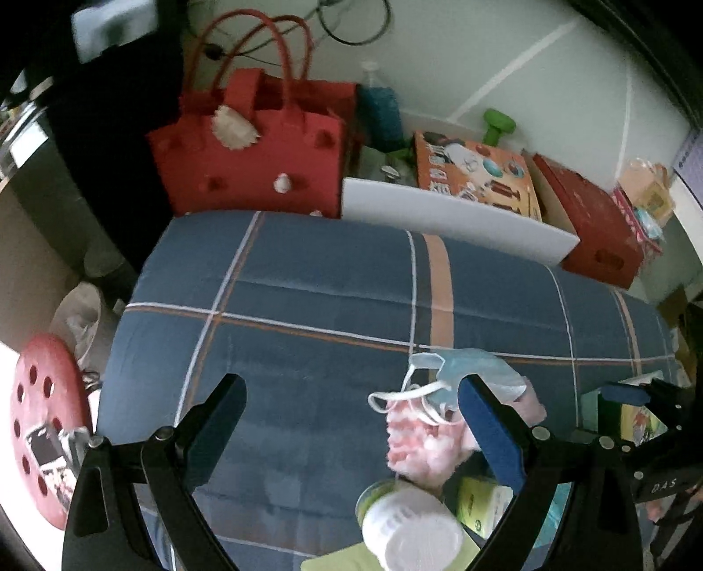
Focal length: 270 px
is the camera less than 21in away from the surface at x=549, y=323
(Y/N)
Y

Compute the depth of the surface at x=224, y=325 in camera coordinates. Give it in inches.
It's 9.7in away.

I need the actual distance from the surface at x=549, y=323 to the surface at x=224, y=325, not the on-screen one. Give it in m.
Around 0.391m.

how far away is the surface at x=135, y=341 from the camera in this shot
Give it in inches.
8.9in or so.

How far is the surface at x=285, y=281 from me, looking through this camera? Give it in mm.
Maybe 280mm.

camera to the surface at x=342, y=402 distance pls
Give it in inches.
Its depth is about 8.9in.

